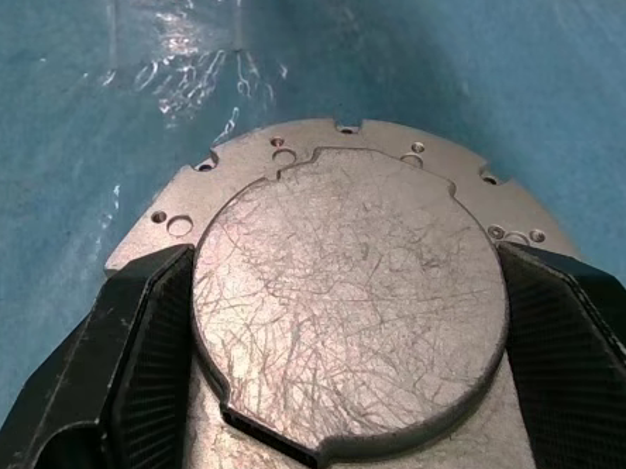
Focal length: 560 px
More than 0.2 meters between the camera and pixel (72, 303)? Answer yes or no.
No.
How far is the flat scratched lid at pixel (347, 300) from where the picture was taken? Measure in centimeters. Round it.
9
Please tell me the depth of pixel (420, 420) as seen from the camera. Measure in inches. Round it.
3
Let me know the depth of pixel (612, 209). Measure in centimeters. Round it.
16
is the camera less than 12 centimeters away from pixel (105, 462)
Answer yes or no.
Yes.
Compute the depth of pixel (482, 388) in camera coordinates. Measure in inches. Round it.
3
